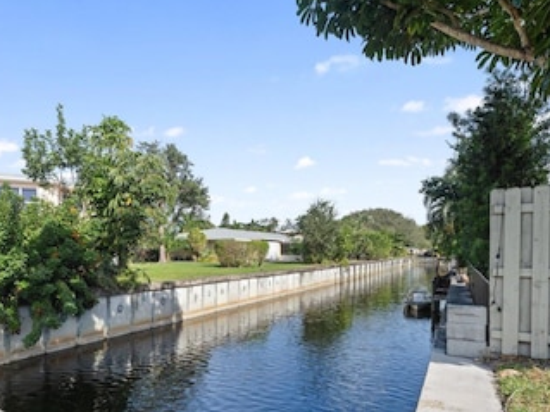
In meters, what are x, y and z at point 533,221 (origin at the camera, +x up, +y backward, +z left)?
(-0.26, -6.79, -3.53)

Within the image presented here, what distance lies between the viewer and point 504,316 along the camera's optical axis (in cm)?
688

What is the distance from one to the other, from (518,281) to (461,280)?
18.2 meters

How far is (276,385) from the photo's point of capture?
36.9ft

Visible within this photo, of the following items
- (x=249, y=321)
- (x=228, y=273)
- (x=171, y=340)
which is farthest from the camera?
(x=228, y=273)

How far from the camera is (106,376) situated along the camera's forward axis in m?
11.9

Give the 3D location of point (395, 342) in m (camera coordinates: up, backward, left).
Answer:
(-4.96, -17.04, -4.30)

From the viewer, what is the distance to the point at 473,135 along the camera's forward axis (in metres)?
16.1

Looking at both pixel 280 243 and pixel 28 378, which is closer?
pixel 28 378

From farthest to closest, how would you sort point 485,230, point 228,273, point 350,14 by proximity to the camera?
point 228,273, point 485,230, point 350,14

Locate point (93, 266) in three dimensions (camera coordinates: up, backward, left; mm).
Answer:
(-2104, -15886, 6166)

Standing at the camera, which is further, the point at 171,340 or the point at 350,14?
the point at 171,340

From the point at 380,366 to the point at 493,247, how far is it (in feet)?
23.8

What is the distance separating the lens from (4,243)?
13015 mm

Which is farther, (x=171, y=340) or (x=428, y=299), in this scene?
(x=428, y=299)

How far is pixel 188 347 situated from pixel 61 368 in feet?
14.5

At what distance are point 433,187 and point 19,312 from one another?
58.3 ft

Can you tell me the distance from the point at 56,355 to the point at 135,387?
14.9 ft

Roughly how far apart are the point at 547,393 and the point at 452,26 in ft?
19.1

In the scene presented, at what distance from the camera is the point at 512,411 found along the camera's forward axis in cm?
450

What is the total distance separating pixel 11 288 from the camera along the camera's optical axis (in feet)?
43.0

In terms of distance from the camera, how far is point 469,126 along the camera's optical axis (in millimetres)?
16995

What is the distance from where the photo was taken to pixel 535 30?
6.97 m
